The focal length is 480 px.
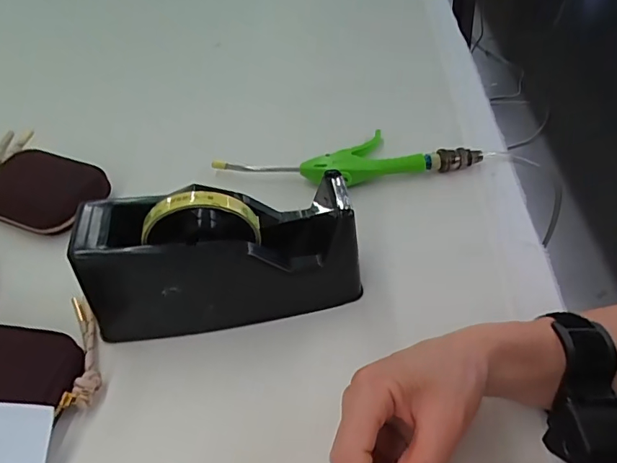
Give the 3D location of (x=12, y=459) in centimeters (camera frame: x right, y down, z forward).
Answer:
(-17.8, 13.8, 30.7)

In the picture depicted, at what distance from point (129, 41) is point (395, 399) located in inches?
16.48

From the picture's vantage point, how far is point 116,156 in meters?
0.622

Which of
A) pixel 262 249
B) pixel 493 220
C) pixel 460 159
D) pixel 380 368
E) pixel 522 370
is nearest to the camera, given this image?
pixel 380 368

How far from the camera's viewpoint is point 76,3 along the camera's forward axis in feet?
1.510

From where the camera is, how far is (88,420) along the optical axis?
0.342m

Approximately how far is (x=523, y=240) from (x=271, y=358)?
0.811 ft

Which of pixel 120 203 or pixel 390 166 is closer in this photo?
pixel 120 203

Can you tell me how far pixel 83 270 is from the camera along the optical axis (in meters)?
0.336

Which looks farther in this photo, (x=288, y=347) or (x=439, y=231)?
(x=439, y=231)

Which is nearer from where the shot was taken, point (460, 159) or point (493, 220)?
point (493, 220)

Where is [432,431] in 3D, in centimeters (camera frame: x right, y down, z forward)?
(6.4, 10.4, 24.4)

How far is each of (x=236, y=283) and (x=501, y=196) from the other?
0.913 feet

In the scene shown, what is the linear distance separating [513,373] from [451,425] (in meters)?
0.069

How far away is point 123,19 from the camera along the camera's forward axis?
46.1cm

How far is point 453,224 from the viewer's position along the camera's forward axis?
454 millimetres

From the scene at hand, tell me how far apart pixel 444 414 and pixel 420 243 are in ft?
0.715

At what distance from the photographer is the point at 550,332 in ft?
0.980

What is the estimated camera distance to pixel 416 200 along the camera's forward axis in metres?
0.477

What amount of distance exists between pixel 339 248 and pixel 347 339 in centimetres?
7.8

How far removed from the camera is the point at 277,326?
0.385 metres

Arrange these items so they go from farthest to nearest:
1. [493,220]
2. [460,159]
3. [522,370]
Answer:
1. [460,159]
2. [493,220]
3. [522,370]

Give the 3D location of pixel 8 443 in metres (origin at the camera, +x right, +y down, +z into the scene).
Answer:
(-0.183, 0.130, 0.310)
